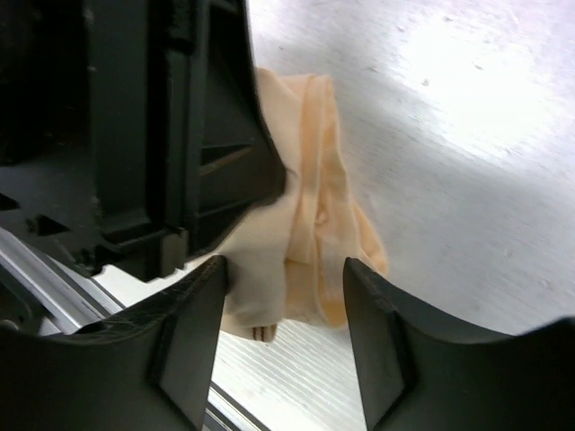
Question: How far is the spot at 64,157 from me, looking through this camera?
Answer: The spot at 64,157 lies at roughly 0.061 m from the camera.

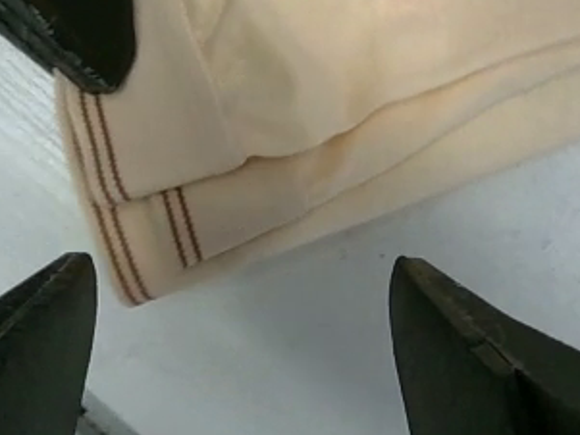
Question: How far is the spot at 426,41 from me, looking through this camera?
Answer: The spot at 426,41 lies at roughly 0.182 m from the camera.

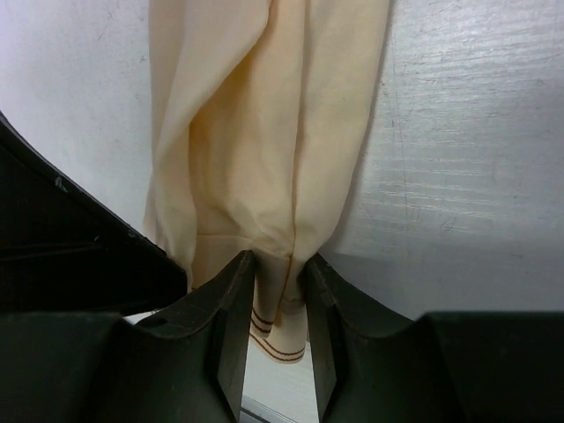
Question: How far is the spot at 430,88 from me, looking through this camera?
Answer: The spot at 430,88 lies at roughly 0.108 m from the camera.

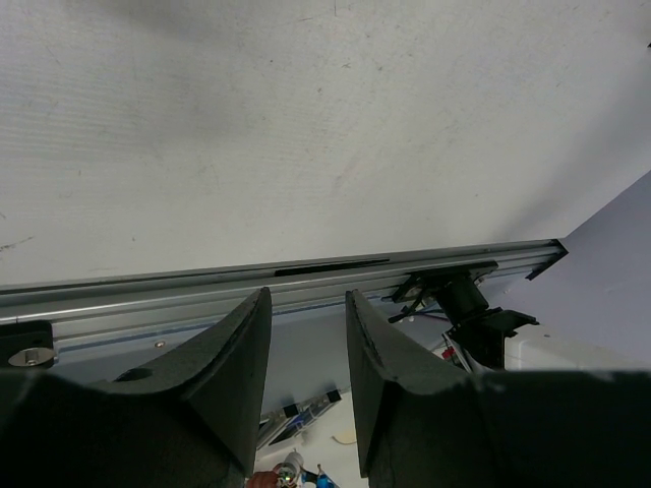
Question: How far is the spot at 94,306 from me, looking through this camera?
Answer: The spot at 94,306 lies at roughly 0.314 m from the camera.

